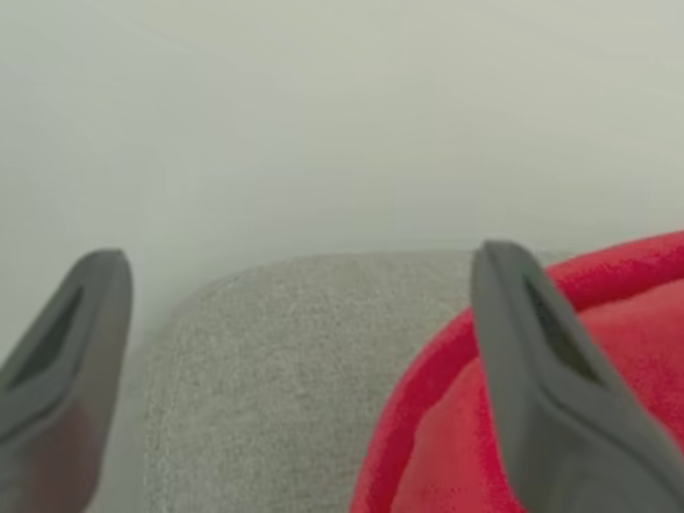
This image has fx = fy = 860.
**Question:** In this picture, how far from the camera is the spot at pixel column 62, row 386? Tell me briefly.
**Answer:** I'd say 8.3 centimetres.

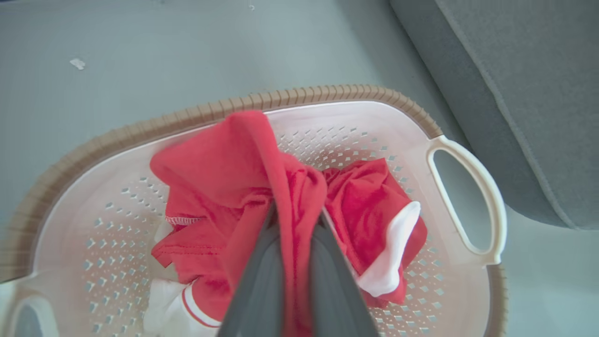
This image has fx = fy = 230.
**Question:** In this picture, how far from the camera is the spot at pixel column 166, row 69? Tell me briefly.
**Answer:** I'd say 30.7 centimetres.

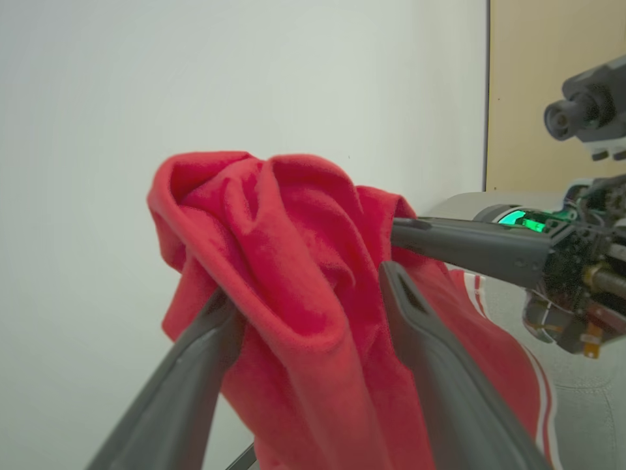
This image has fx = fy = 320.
**Question:** In this picture, how far from the camera is the spot at pixel column 10, row 170? Tell me briefly.
**Answer:** I'd say 35.8 centimetres.

